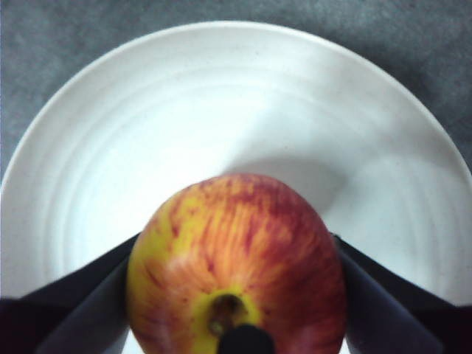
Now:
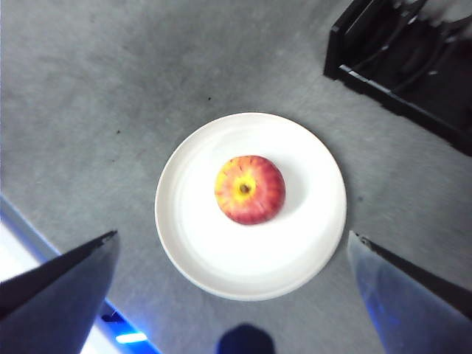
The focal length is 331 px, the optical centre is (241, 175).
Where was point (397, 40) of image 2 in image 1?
out of view
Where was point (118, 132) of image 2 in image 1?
out of view
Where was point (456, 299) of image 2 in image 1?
on the gripper
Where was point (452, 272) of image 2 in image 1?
out of view
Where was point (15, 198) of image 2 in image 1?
out of view
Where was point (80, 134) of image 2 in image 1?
out of view
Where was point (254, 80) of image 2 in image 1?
out of view
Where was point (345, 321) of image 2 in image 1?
on the gripper
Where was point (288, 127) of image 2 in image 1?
[339, 65]
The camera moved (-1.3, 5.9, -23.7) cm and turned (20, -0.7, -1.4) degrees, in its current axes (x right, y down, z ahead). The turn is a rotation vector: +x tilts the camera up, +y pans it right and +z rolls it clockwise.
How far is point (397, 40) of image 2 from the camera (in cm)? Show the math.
In image 1: out of view, so can't triangulate
Depth: about 38.1 cm
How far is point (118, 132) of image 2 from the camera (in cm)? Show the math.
In image 1: out of view, so can't triangulate
Depth: about 42.1 cm
